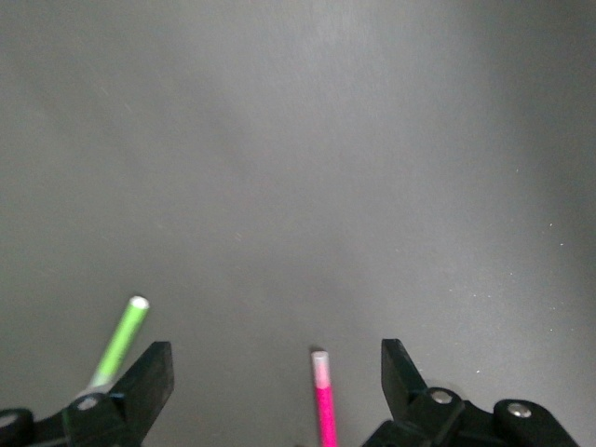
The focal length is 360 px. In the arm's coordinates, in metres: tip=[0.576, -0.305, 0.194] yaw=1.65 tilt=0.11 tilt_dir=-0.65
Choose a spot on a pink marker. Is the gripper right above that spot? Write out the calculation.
Pink marker: pixel (319, 358)
Where the gripper would land: (304, 256)
Error right in the image ≈ 0.014 m
Error up in the image ≈ -0.108 m
Image right, in the arm's axes = (cos(yaw), sin(yaw)) = (cos(1.65), sin(1.65)) = (-0.079, 0.997)
Image up, in the arm's axes = (-sin(yaw), cos(yaw)) = (-0.997, -0.079)
Move = error right × image right + error up × image up = 0.014 × (-0.079, 0.997) + (-0.108) × (-0.997, -0.079) = (0.107, 0.022) m
New position = tip + move = (0.576, -0.305) + (0.107, 0.022) = (0.683, -0.283) m
Length of the move = √(0.107² + 0.022²) = 0.109 m
Lined up (within 0.02 m)? 0.109 ≥ 0.02, so no
